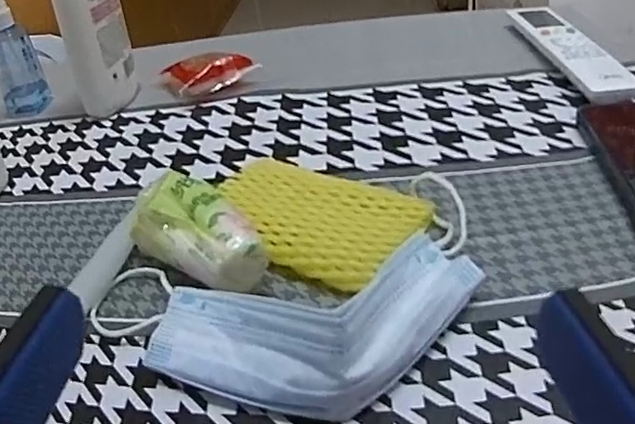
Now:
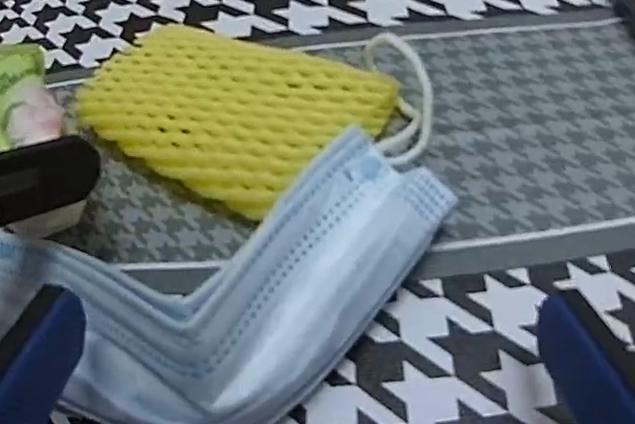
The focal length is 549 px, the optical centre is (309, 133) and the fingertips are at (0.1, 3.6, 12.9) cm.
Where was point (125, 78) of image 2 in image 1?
[240, 196]
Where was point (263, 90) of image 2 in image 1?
[344, 208]
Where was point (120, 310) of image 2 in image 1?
[285, 323]
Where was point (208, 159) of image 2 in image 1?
[312, 252]
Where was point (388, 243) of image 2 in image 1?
[443, 297]
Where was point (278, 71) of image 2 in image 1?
[352, 196]
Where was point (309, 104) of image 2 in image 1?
[376, 218]
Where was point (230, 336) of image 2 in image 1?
[357, 335]
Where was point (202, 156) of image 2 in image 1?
[308, 251]
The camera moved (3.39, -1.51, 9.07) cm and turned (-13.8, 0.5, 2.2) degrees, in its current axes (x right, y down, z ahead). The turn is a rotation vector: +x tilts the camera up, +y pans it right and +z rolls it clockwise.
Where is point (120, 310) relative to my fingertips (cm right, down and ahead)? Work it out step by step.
In image 1: (285, 323)
Lens distortion: too large to triangulate
Depth by eye ≈ 11.1 cm
Right of the camera ≈ -4.1 cm
Down from the camera ≈ 3.9 cm
Offset = (right, down, depth) - fingertips = (-4.1, 3.9, 11.1) - (0.1, 3.6, 12.9) = (-4.2, 0.3, -1.8) cm
Between the fingers? maybe
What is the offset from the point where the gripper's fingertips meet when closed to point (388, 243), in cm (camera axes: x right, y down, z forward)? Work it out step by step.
In image 1: (443, 297)
Lens distortion: too large to triangulate
Depth by eye ≈ 13.0 cm
Right of the camera = (x - centre x) * depth / focal length = (388 - 309) * 13.0 / 549 = 1.9 cm
Down from the camera = (y - centre y) * depth / focal length = (243 - 133) * 13.0 / 549 = 2.6 cm
Offset = (right, down, depth) - fingertips = (1.9, 2.6, 13.0) - (0.1, 3.6, 12.9) = (1.8, -1.0, 0.1) cm
Between the fingers? yes
